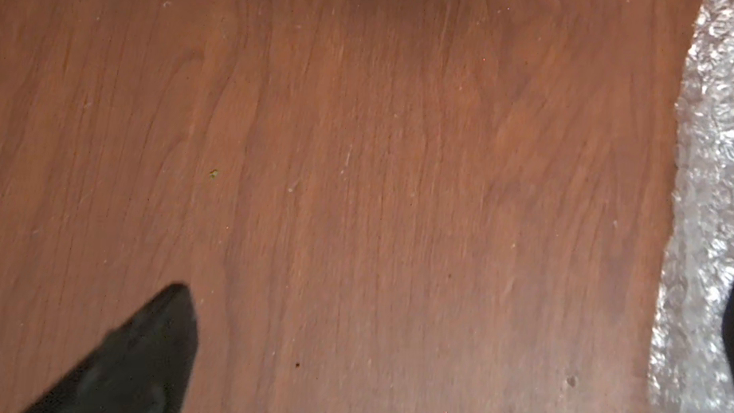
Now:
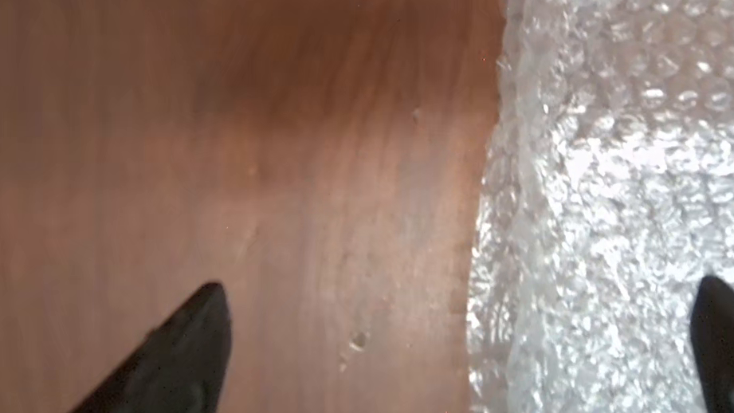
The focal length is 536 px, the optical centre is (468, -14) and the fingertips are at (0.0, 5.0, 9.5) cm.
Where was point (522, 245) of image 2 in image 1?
[688, 330]
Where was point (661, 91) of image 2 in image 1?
out of view
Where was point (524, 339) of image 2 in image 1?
[689, 400]
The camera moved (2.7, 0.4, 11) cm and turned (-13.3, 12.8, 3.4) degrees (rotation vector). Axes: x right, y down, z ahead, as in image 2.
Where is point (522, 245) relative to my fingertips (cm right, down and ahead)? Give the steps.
Same point in image 1: (688, 330)
Lens distortion: small, but non-square pixels can throw off triangulation
Depth ~ 15.7 cm
Right of the camera ~ 1.6 cm
Down from the camera ~ 7.1 cm
From the fingertips = (right, down, depth) - fingertips = (1.6, 7.1, 15.7) - (0.0, 5.0, 9.5) = (1.6, 2.1, 6.2) cm
Would closing now pinch that exact spot? no
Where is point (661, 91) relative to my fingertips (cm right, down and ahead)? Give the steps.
Same point in image 1: out of view, so can't triangulate
Depth ~ 16.3 cm
Right of the camera ~ 5.9 cm
Down from the camera ~ 3.0 cm
From the fingertips = (right, down, depth) - fingertips = (5.9, 3.0, 16.3) - (0.0, 5.0, 9.5) = (5.9, -2.0, 6.8) cm
Would closing now pinch that exact spot? no
